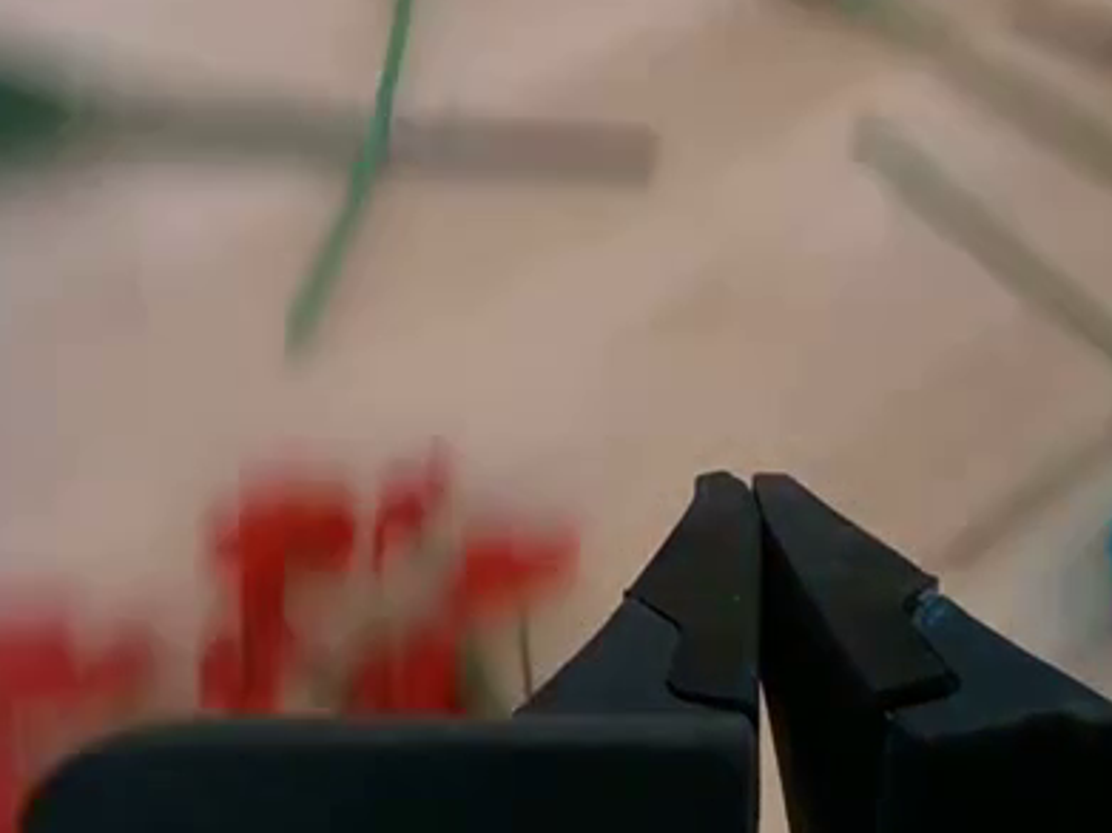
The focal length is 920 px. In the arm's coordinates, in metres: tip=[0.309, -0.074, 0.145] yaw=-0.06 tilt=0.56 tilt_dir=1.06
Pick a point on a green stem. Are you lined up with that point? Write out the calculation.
Green stem: at (891, 154)
Going straight down, the gripper lands at: (546, 511)
Offset right in the image ≈ 0.111 m
Offset up in the image ≈ 0.115 m
Image right, in the arm's axes = (cos(yaw), sin(yaw)) = (cos(-0.06), sin(-0.06)) = (0.998, -0.060)
Image up, in the arm's axes = (-sin(yaw), cos(yaw)) = (0.060, 0.998)
Move = offset right × image right + offset up × image up = 0.111 × (0.998, -0.060) + 0.115 × (0.060, 0.998) = (0.118, 0.108) m
New position = tip + move = (0.309, -0.074) + (0.118, 0.108) = (0.427, 0.034) m
Length of the move = √(0.118² + 0.108²) = 0.160 m
Lined up (within 0.02 m)? 0.160 ≥ 0.02, so no
